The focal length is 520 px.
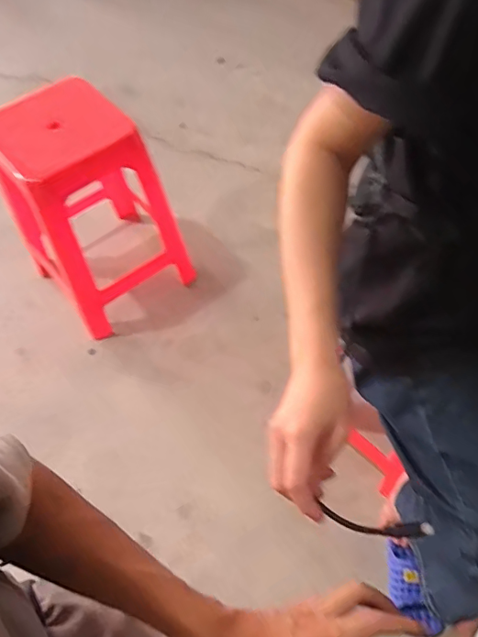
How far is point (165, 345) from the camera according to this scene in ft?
4.29

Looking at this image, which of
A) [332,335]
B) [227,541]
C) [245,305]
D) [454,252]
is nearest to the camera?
[332,335]

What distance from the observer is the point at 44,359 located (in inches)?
53.75

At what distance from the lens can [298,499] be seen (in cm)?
39.6

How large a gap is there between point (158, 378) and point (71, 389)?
0.22 m

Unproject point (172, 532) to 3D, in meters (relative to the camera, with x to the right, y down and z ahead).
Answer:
(-0.140, 0.453, 1.048)

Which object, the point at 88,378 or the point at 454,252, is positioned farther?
the point at 88,378

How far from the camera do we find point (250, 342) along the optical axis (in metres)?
1.30

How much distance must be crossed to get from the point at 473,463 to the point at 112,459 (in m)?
0.87

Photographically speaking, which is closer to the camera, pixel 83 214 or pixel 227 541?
pixel 227 541

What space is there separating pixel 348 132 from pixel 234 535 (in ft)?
2.81

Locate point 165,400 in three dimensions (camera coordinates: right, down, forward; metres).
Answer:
(-0.181, 0.207, 1.266)

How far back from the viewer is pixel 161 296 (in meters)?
1.43

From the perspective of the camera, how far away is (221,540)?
3.457ft

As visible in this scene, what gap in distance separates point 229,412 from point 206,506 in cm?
22.9

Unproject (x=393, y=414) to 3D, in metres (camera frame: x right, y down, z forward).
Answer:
(0.201, 0.126, 0.651)

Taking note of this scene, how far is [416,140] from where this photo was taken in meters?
0.49

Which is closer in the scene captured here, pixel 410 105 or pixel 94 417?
pixel 410 105

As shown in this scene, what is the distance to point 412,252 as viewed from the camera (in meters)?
0.61

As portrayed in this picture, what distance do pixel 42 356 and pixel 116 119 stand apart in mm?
622

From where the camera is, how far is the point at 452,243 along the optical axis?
557 mm

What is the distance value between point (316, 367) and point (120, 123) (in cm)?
85.8

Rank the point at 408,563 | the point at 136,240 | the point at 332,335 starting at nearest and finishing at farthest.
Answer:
the point at 332,335, the point at 408,563, the point at 136,240
